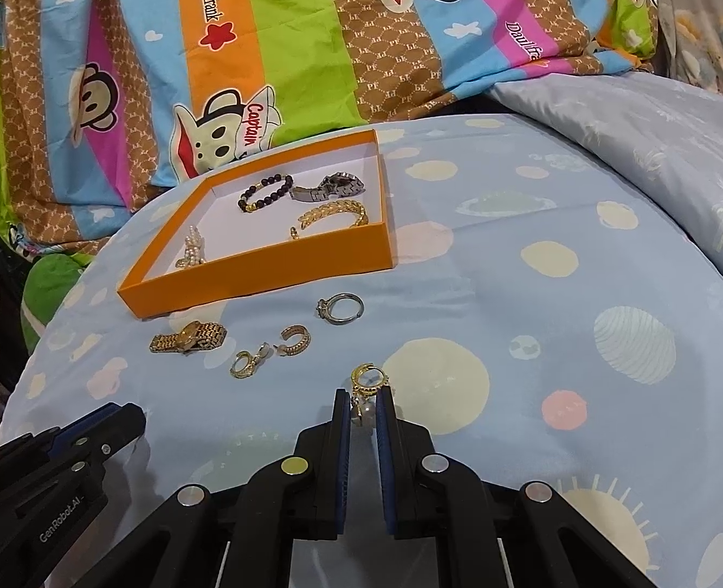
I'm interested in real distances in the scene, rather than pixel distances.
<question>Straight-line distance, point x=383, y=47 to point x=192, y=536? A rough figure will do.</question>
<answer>Best guess: 62 cm.</answer>
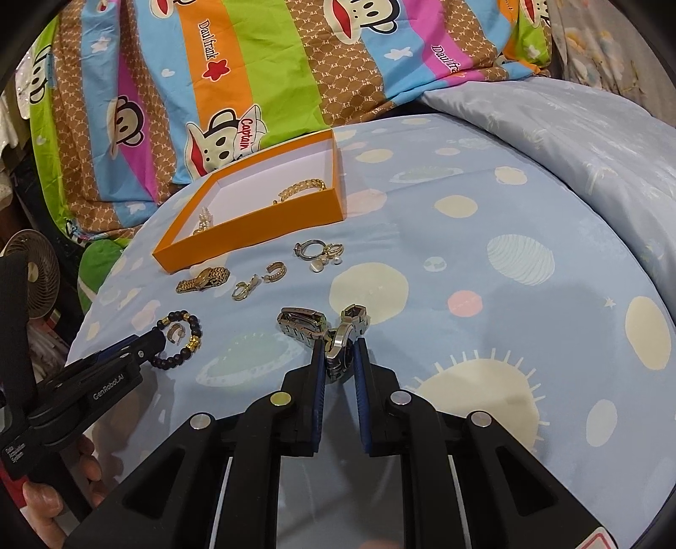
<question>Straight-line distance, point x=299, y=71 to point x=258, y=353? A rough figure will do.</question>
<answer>Best guess: 59 cm.</answer>
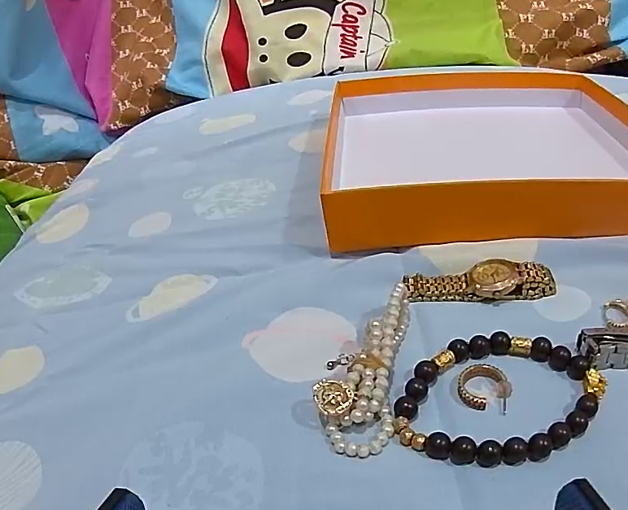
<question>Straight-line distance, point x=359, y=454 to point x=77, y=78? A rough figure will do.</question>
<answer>Best guess: 63 cm.</answer>
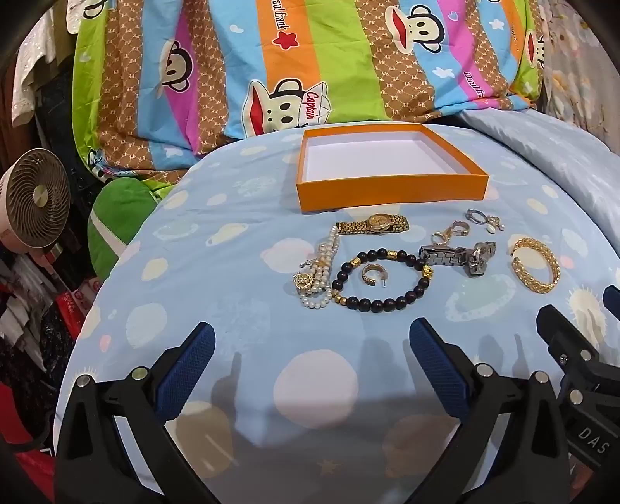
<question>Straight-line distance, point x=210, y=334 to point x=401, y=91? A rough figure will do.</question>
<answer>Best guess: 64 cm.</answer>
